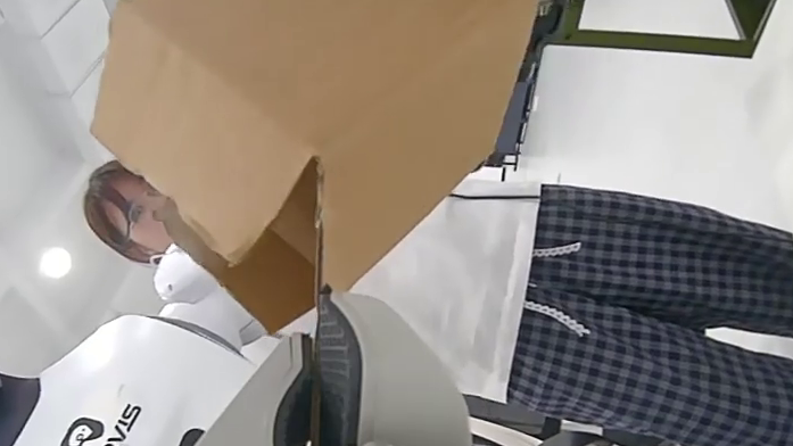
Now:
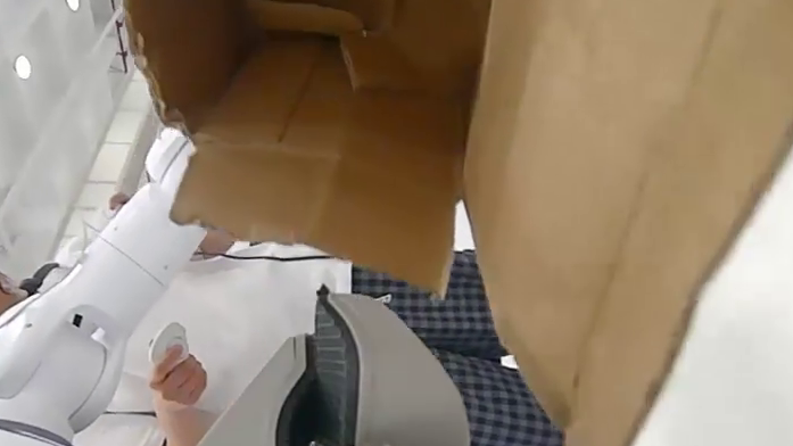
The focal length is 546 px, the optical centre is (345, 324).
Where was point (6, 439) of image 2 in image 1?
[184, 337]
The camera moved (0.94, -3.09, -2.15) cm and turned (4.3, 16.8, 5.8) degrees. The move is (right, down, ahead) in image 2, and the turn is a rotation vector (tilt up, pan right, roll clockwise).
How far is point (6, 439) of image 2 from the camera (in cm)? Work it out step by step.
Same point in image 1: (184, 337)
Lens distortion: too large to triangulate
Estimated depth ~ 42.7 cm
